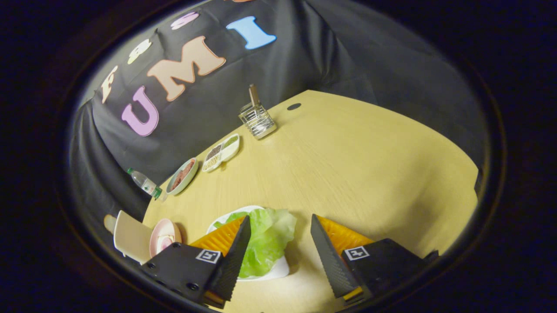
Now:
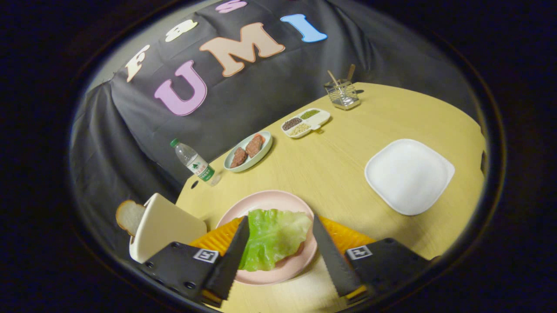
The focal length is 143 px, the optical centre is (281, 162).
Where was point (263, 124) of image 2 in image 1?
[209, 143]
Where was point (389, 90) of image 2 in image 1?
[332, 102]
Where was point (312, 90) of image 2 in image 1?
hidden
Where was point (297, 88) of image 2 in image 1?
[238, 104]
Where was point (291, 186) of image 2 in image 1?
[184, 220]
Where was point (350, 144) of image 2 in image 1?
[226, 192]
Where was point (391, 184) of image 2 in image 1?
hidden
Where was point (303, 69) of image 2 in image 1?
[243, 83]
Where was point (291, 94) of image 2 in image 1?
[231, 111]
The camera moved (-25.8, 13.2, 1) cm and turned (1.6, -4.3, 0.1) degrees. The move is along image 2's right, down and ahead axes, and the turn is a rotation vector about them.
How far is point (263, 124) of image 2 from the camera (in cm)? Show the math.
Same point in image 1: (209, 143)
Lens distortion: too large to triangulate
Estimated depth ≈ 75.5 cm
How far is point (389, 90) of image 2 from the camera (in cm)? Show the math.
Same point in image 1: (332, 102)
Lens distortion: too large to triangulate
Estimated depth ≈ 39.0 cm
